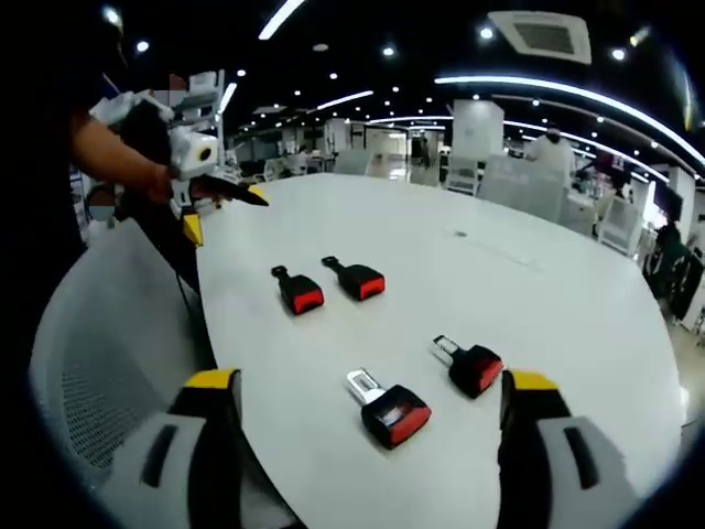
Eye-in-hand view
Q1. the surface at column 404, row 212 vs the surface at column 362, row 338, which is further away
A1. surface at column 404, row 212

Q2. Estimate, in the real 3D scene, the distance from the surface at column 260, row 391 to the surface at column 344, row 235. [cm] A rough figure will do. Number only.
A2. 44

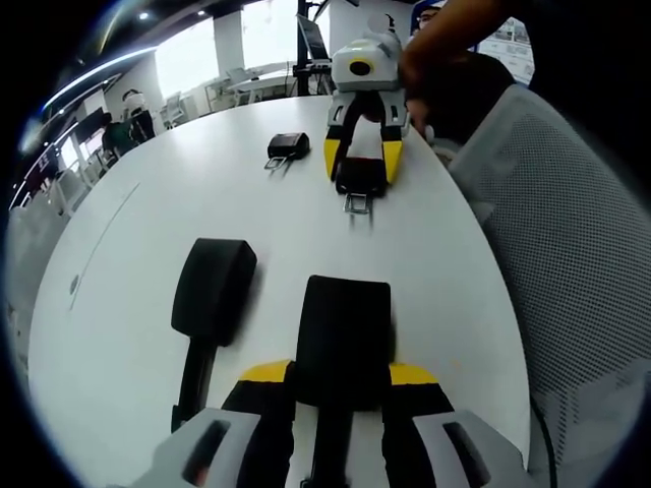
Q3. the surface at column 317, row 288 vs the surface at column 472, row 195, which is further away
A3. surface at column 472, row 195

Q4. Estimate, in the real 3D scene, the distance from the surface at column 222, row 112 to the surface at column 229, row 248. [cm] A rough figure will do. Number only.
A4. 68

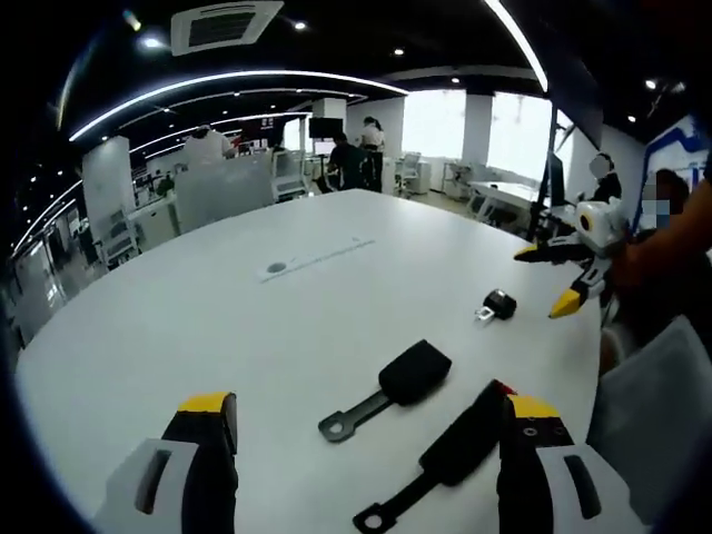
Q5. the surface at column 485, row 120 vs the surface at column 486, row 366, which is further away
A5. surface at column 485, row 120

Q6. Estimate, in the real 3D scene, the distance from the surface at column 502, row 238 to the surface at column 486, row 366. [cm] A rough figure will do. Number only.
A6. 54

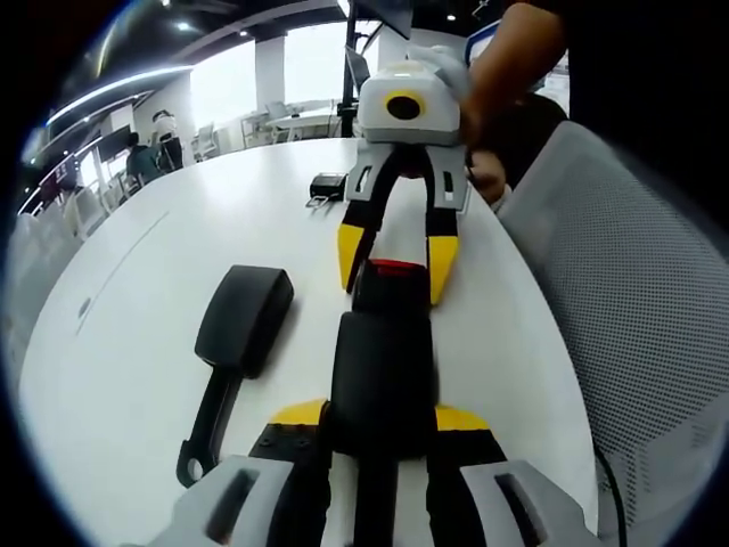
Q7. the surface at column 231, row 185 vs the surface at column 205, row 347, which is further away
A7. surface at column 231, row 185

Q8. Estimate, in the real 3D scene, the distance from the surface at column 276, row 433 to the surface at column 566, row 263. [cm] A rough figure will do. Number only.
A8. 28

